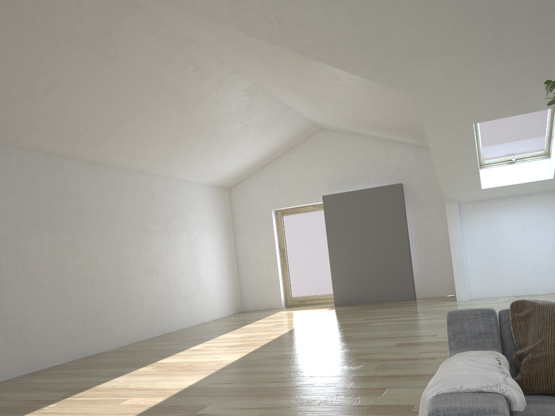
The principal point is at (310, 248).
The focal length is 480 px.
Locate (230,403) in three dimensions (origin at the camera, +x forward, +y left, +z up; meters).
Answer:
(3.50, 0.59, -1.13)

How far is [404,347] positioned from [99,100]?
15.1ft

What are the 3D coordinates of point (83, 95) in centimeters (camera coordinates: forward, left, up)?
(565, 267, 179)

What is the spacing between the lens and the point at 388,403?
3091mm

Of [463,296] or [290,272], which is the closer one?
[463,296]

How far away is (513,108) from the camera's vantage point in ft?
19.3

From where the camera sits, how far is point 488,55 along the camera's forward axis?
5.10 m

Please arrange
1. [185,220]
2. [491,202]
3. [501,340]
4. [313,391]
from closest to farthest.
[501,340], [313,391], [491,202], [185,220]

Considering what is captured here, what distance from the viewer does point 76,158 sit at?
22.3ft

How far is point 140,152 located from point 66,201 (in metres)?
1.42

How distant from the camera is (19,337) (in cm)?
571

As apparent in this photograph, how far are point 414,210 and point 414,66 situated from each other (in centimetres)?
440

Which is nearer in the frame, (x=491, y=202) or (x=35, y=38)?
(x=35, y=38)

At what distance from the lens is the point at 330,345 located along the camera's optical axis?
535cm

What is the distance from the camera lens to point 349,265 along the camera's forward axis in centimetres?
955

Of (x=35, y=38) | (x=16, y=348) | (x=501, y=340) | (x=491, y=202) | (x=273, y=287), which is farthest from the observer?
(x=273, y=287)

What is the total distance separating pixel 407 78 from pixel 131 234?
16.0 ft

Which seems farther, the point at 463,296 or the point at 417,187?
the point at 417,187

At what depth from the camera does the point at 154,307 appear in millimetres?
8015

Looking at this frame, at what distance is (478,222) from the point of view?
819 centimetres

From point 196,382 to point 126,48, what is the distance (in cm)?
366

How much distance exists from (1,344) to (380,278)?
6.24 metres

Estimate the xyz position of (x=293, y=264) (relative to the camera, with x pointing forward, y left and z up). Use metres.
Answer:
(10.53, 0.38, -0.37)
